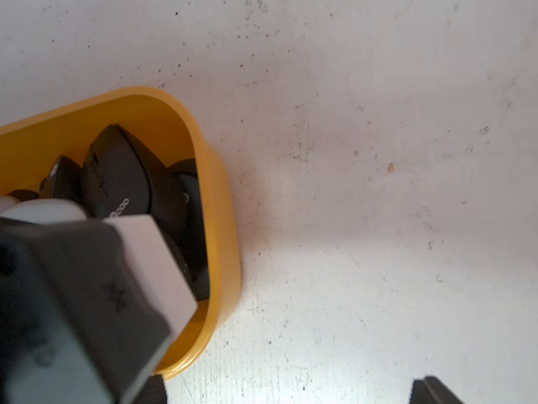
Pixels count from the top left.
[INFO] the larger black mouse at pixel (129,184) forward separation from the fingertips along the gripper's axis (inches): 4.5
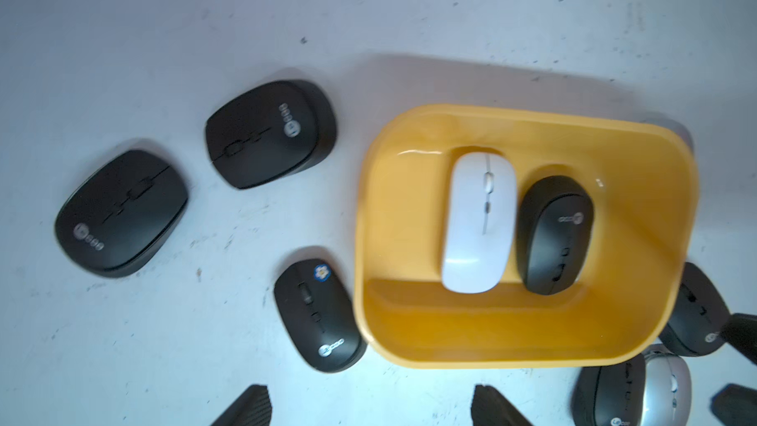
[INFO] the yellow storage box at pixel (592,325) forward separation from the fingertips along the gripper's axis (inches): 4.9
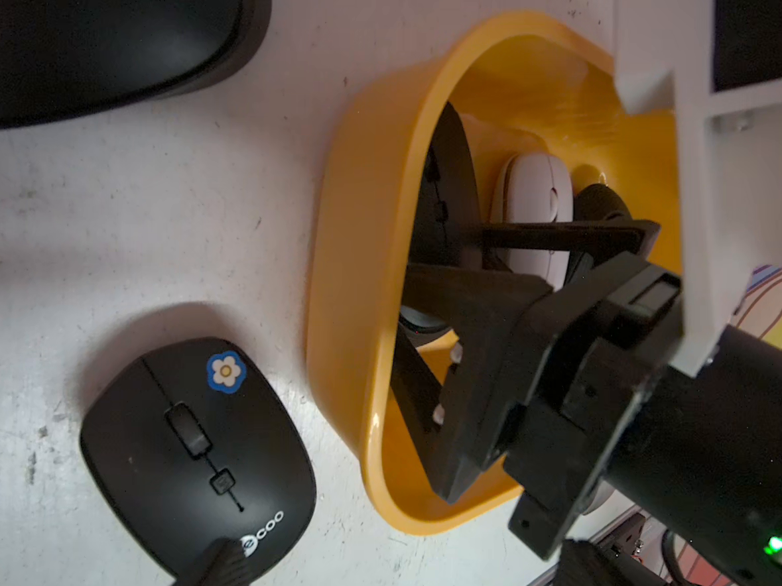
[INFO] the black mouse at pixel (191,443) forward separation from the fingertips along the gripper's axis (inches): 1.7
